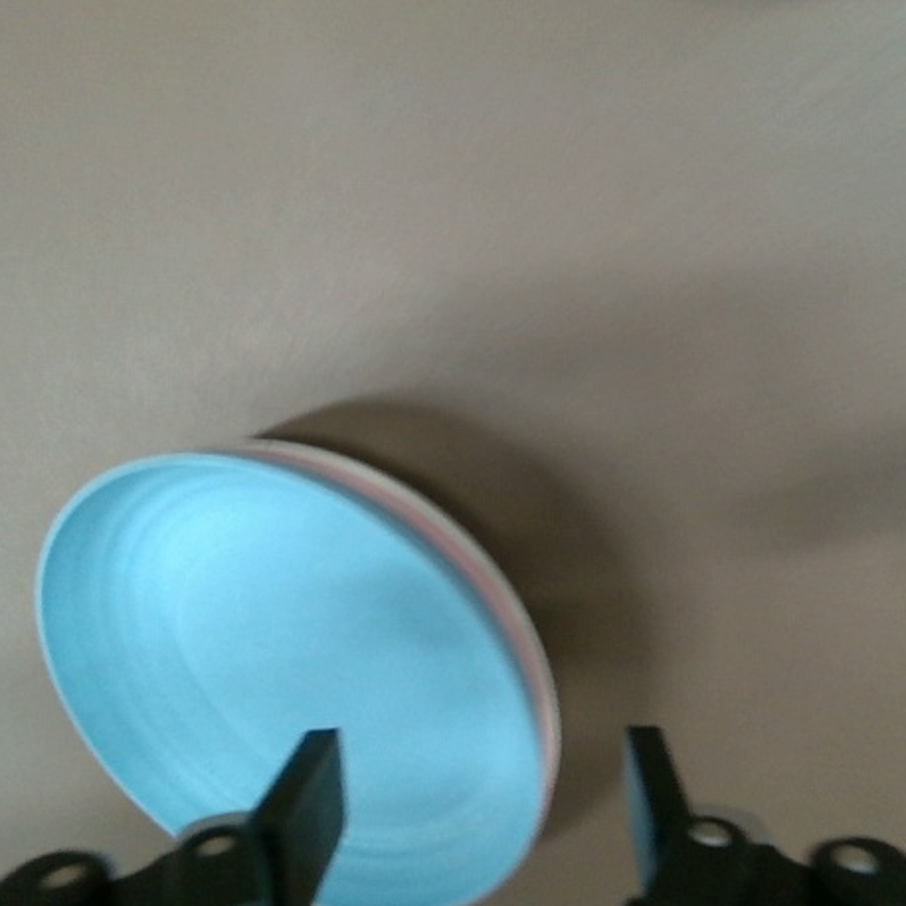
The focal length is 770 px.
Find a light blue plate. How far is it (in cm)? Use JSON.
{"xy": [234, 604], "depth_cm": 28.8}
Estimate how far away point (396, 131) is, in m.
0.238
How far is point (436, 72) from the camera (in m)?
0.229
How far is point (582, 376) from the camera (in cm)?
24.6
